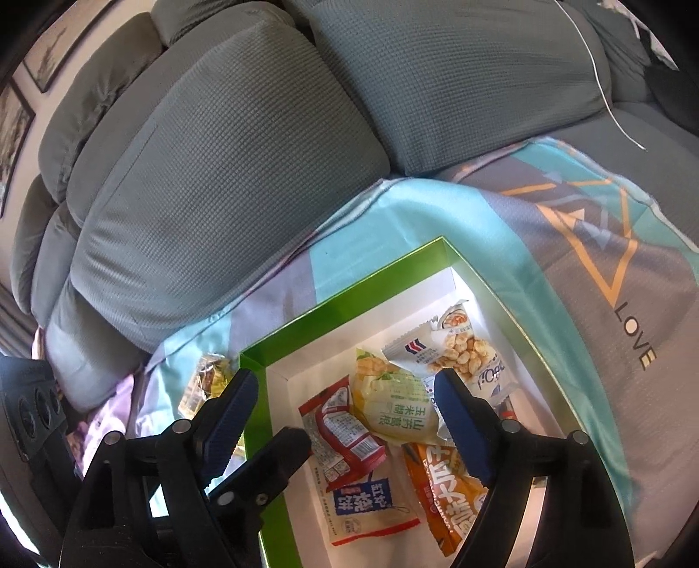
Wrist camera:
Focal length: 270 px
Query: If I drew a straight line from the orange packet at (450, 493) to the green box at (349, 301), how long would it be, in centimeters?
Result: About 15.6 centimeters apart.
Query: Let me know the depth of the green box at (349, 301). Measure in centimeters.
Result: The green box at (349, 301) sits about 21.1 centimeters away.
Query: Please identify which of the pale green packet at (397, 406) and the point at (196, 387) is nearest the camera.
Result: The pale green packet at (397, 406) is nearer the lens.
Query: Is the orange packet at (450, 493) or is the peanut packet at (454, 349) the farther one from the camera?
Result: The peanut packet.
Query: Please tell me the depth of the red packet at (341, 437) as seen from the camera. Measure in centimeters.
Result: It's roughly 17.3 centimeters from the lens.
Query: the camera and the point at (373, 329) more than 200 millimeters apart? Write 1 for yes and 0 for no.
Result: 1
